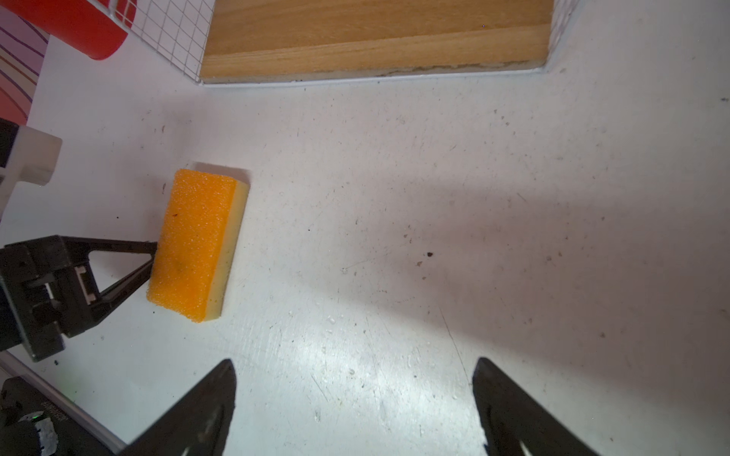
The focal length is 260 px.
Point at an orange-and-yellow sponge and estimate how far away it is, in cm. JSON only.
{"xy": [201, 224], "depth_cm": 22.1}
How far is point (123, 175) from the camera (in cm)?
29.4
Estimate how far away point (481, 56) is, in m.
0.166
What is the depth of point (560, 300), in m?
0.149
